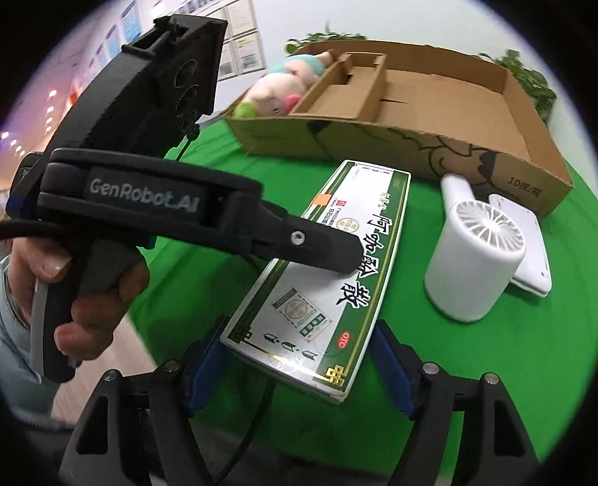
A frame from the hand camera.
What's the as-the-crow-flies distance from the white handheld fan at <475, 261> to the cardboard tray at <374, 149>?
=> ~170 mm
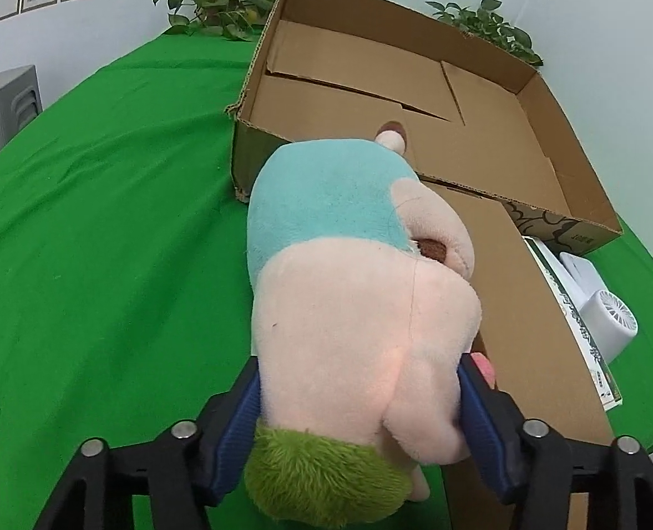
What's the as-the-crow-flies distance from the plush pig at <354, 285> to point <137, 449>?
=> ~85 mm
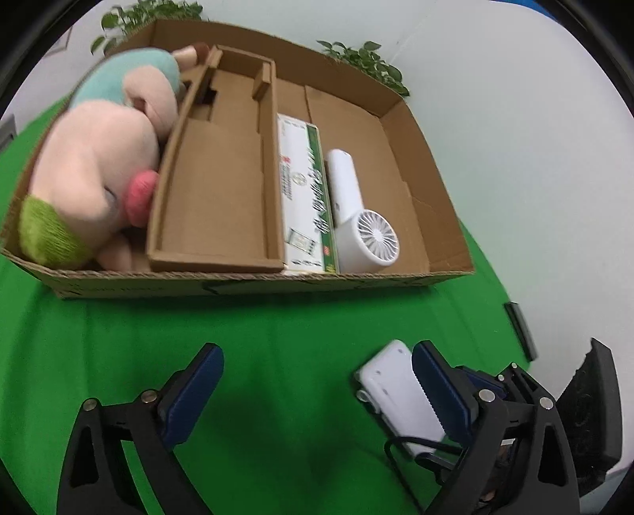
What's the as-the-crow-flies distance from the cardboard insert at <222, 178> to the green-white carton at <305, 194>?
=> ~73 mm
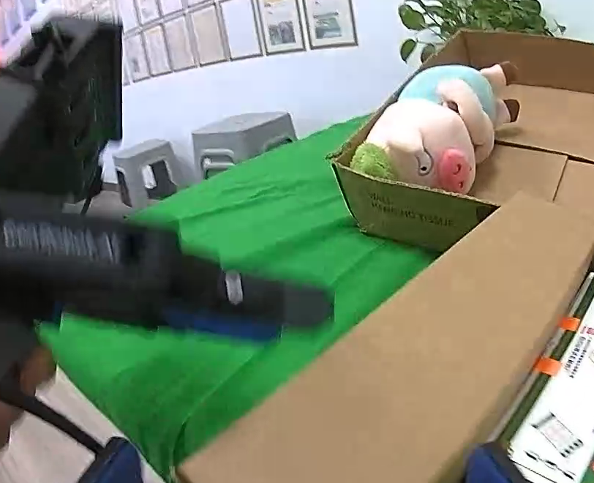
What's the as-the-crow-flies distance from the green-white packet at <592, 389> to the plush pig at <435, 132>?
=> ~244 mm
